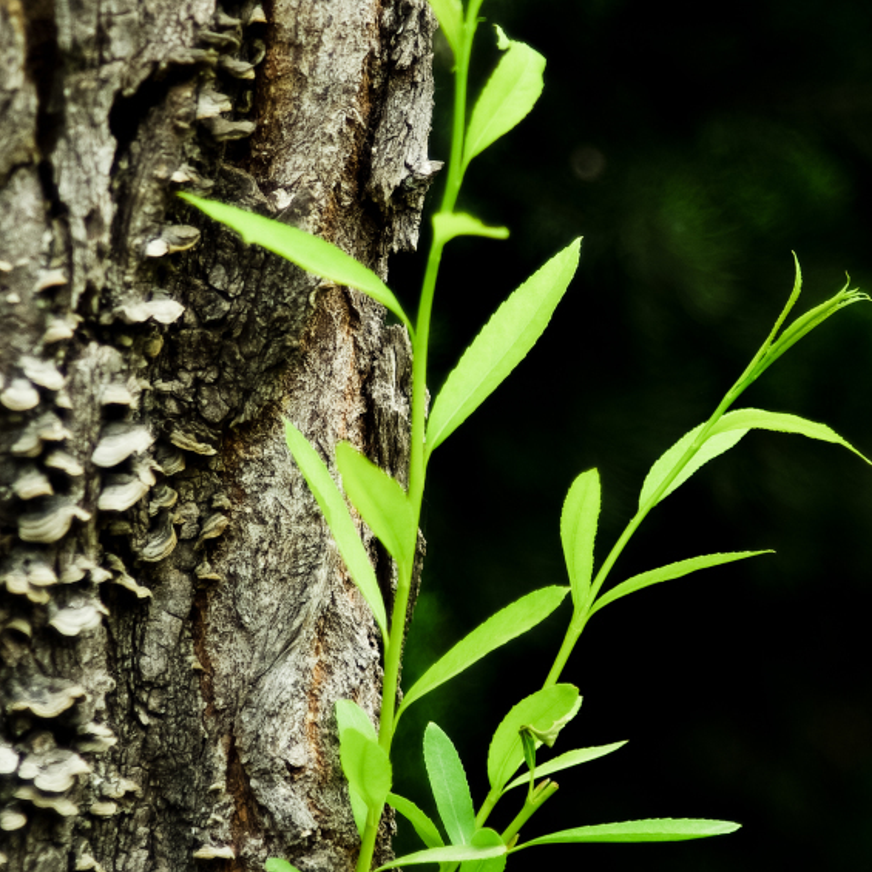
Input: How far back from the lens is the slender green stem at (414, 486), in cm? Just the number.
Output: 22.2
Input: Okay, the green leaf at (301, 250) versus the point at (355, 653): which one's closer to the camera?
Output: green leaf at (301, 250)
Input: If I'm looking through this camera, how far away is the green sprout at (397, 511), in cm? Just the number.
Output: 21.6
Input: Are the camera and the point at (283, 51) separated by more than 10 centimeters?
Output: yep
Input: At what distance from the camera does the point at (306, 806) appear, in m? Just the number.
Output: 0.246
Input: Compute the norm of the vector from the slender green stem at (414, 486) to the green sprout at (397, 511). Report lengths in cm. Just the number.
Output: 0.8
